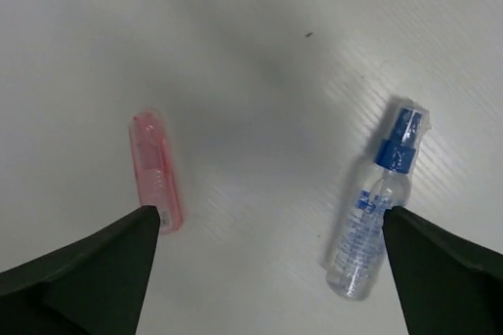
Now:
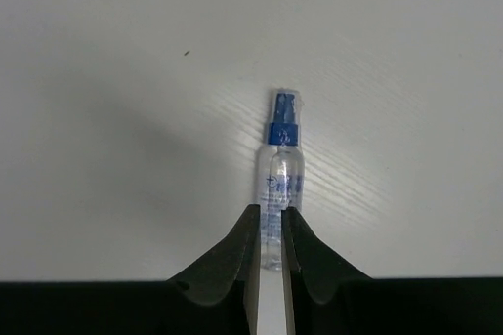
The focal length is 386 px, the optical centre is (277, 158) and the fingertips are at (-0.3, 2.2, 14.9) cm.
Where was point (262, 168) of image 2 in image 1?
[359, 184]
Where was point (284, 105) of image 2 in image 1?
[407, 125]
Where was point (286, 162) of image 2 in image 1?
[391, 189]
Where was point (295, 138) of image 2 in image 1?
[408, 165]
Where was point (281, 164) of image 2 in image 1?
[384, 190]
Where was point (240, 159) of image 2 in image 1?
[343, 155]
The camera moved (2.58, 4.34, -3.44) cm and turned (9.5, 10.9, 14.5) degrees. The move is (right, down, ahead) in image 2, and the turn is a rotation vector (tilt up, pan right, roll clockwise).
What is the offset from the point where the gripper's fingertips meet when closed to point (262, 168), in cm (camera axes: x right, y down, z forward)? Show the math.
Match in image 1: (359, 184)
Lens distortion: small
Corrected for the turn = (359, 184) rotated by (-9.5, -10.9, -14.5) degrees = (298, 235)
Parallax in y = 235 - 168 = 67 px
Pixels from centre = 235 - 158 = 77 px
Depth = (focal length · move down - pixels from centre · move ahead) / parallax = (386 · 4.34 - 77 · (-3.44)) / 67 = (1675.24 - (-264.88)) / 67 = 1940.12 / 67 = 29.0 cm
Right of the camera = (x - centre x) · depth / focal length = (262 - 277) · 29.0 / 386 = -1.1 cm
Down from the camera = (y - centre y) · depth / focal length = (168 - 158) · 29.0 / 386 = 0.8 cm
Offset = (right, down, depth) - fingertips = (-1.1, 0.8, 29.0) - (-0.3, 2.2, 14.9) = (-0.8, -1.4, 14.1) cm
Between the fingers? no
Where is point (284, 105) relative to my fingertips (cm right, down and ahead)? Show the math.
Match in image 1: (407, 125)
Lens distortion: small
Corrected for the turn = (407, 125) rotated by (-9.5, -10.9, -14.5) degrees = (326, 168)
Parallax in y = 168 - 105 = 63 px
Pixels from centre = 168 - 158 = 10 px
Depth = (focal length · move down - pixels from centre · move ahead) / parallax = (386 · 4.34 - 10 · (-3.44)) / 63 = (1675.24 - (-34.4)) / 63 = 1709.64 / 63 = 27.1 cm
Right of the camera = (x - centre x) · depth / focal length = (284 - 277) · 27.1 / 386 = 0.5 cm
Down from the camera = (y - centre y) · depth / focal length = (105 - 158) · 27.1 / 386 = -3.7 cm
Offset = (right, down, depth) - fingertips = (0.5, -3.7, 27.1) - (-0.3, 2.2, 14.9) = (0.8, -5.9, 12.2) cm
Between the fingers? no
